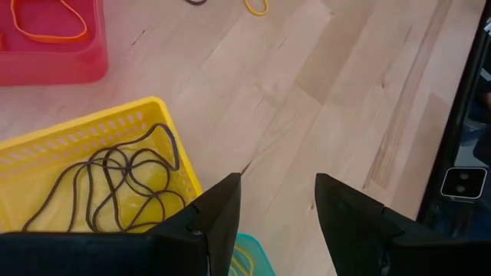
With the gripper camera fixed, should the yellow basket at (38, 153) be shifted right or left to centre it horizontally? right
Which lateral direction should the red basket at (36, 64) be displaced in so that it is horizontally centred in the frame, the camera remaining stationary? right
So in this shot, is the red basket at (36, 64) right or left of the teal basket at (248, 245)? left
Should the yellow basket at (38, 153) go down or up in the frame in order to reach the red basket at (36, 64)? up
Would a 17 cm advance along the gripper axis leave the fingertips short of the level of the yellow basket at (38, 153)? No.
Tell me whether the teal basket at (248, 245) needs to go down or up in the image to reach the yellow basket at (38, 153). up
